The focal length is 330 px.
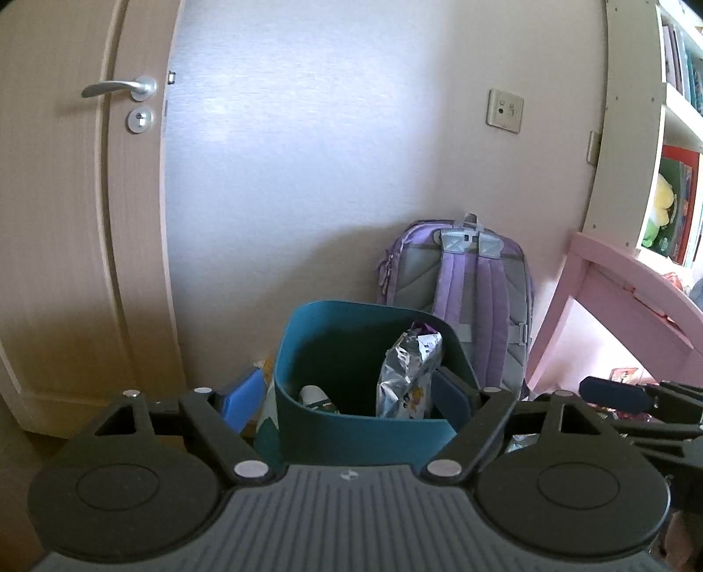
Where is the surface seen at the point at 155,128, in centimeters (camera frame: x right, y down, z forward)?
(-34.8, -30.1, 46.1)

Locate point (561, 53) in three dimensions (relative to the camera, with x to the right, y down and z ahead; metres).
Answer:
(0.485, -0.557, 0.481)

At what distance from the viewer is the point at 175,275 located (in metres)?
0.705

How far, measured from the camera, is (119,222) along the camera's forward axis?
0.516 meters

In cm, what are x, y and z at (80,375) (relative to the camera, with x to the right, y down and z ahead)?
(-72.0, 21.1, 64.4)

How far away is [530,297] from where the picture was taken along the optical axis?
622 mm

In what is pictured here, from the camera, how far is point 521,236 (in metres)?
0.687

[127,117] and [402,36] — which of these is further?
[402,36]

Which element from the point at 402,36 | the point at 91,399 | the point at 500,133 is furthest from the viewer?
the point at 91,399

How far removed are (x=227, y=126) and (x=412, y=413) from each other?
609 millimetres

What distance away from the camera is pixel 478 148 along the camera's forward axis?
601mm

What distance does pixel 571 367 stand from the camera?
0.889 metres

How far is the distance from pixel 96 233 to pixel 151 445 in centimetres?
66.7

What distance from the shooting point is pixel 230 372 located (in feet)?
2.754

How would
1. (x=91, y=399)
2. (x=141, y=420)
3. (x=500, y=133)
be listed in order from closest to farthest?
(x=141, y=420) < (x=500, y=133) < (x=91, y=399)

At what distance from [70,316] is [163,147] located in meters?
0.451

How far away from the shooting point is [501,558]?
36mm

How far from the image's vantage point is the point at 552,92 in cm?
53.1

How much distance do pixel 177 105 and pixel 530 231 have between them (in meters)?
0.825

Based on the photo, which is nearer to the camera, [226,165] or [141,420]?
[141,420]

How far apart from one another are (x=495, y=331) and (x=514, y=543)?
0.596 metres

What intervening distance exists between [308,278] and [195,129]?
1.346 feet
